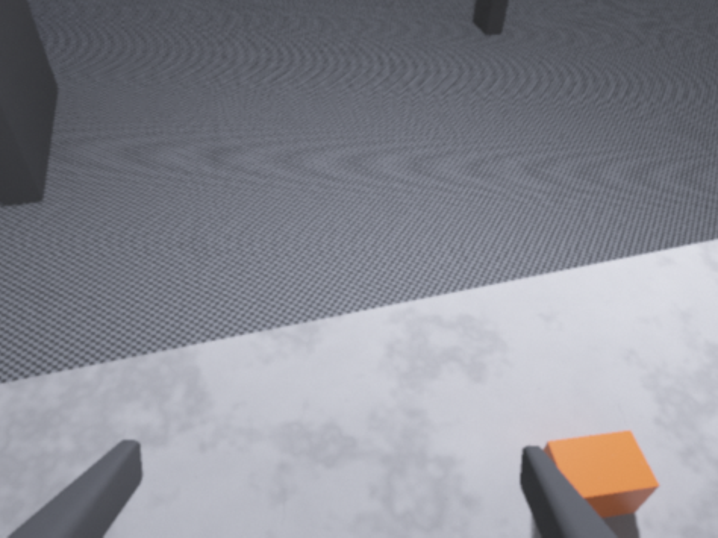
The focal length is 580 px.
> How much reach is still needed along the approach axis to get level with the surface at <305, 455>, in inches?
5.1 inches
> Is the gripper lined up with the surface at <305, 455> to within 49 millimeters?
No
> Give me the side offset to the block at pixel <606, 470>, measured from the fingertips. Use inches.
4.6 inches right
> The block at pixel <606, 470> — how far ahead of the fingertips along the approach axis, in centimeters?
10.3 centimeters
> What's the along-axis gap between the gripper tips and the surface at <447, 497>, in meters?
0.115 meters
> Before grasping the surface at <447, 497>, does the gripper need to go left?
No
